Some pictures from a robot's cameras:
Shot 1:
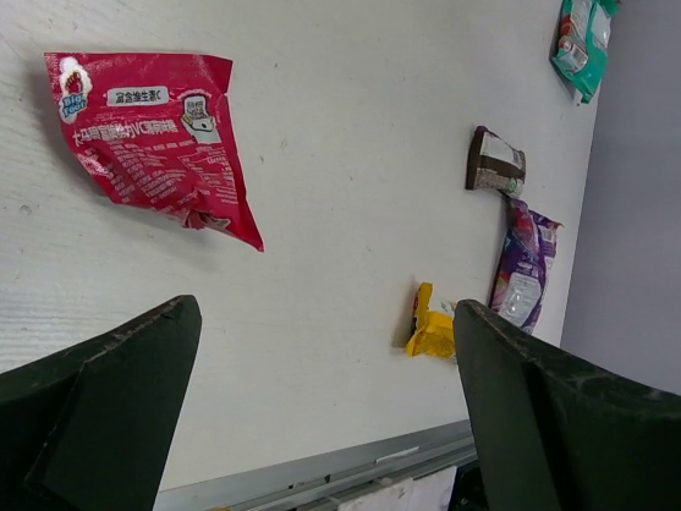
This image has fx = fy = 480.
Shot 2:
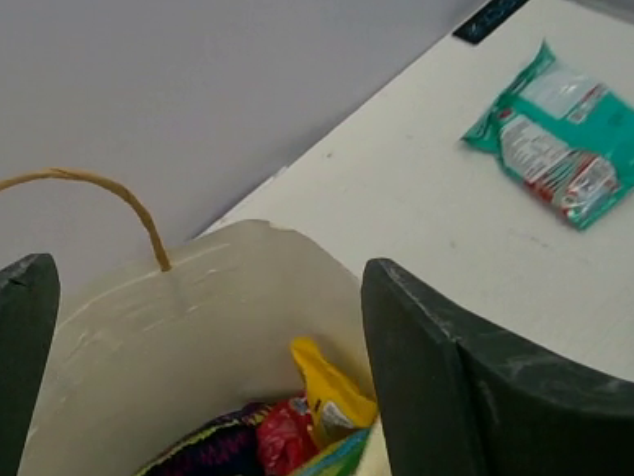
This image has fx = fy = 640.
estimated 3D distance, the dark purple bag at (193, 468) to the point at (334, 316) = 117 mm
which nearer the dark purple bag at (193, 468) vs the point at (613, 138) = The dark purple bag at (193, 468)
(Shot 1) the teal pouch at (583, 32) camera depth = 627 mm
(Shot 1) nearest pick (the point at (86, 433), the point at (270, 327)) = The point at (86, 433)
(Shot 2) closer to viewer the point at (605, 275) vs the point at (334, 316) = The point at (334, 316)
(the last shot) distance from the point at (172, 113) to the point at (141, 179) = 64 mm
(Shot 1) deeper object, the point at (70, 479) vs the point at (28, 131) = The point at (28, 131)
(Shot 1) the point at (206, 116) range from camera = 242 mm
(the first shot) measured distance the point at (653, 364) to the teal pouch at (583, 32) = 510 mm
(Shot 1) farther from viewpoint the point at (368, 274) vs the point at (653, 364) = The point at (653, 364)
